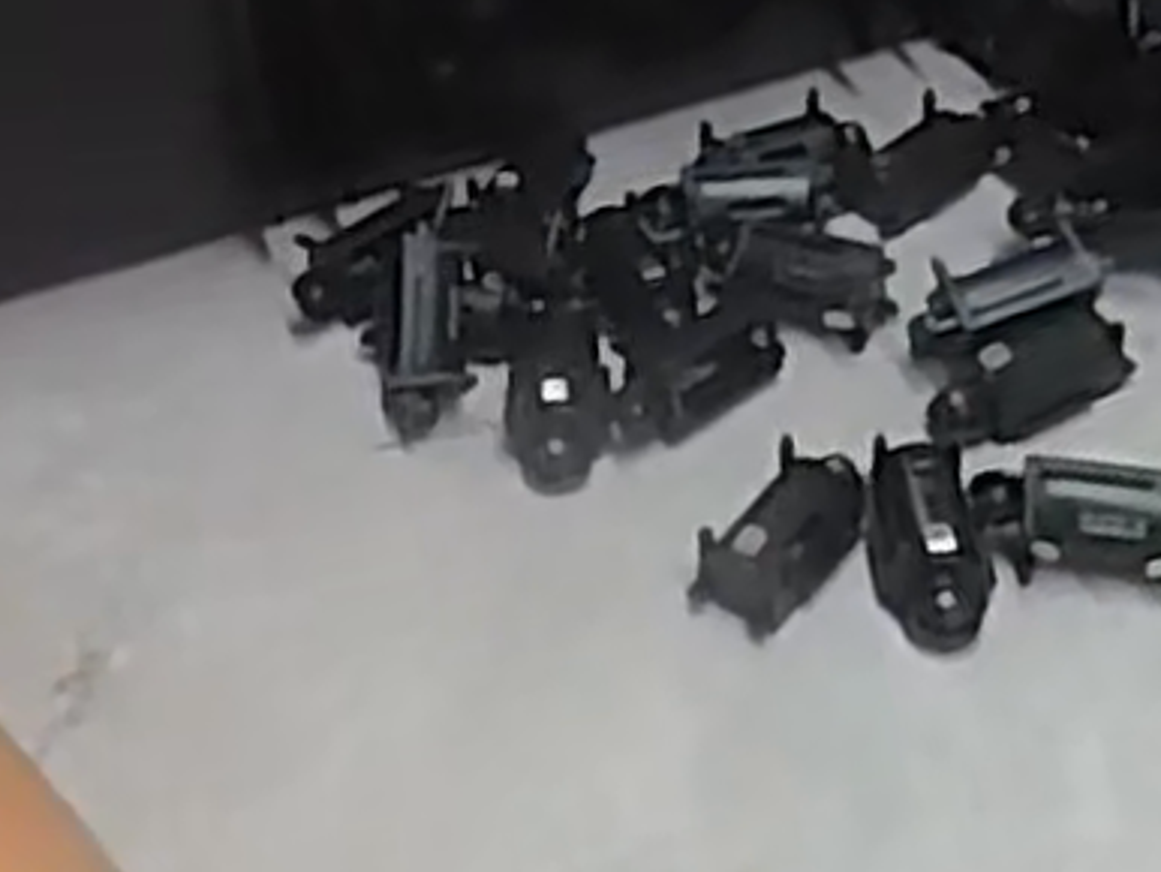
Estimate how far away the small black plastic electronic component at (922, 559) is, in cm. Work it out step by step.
Edge pixels: (880, 438), (948, 654)
True span ≈ 3.6 cm
Span in the image = √((948 − 880)² + (654 − 438)²) = 226 px
Focal length ≈ 2110 px
Depth = focal length × true span ÷ span in the image = 2110 × 3.6 ÷ 226 = 33.6 cm
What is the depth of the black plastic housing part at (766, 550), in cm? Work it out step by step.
Edge pixels: (846, 456), (713, 609)
True span ≈ 3.2 cm
Span in the image = √((846 − 713)² + (609 − 456)²) = 203 px
Depth = focal length × true span ÷ span in the image = 2110 × 3.2 ÷ 203 = 33.3 cm
